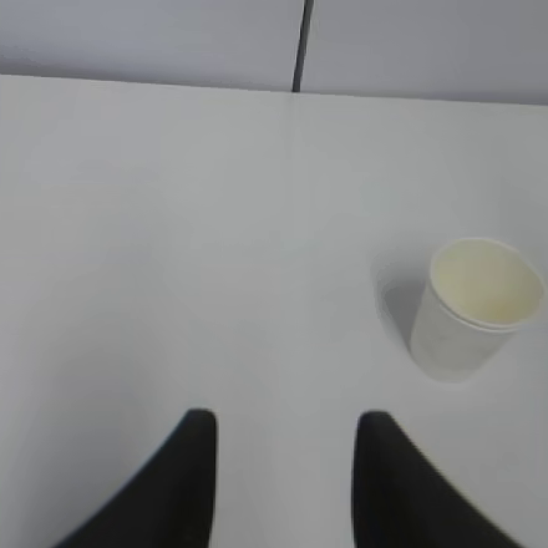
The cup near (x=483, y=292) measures 0.063 m across.
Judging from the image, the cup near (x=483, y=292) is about 0.100 m long.
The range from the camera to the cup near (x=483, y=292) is 0.416 m.
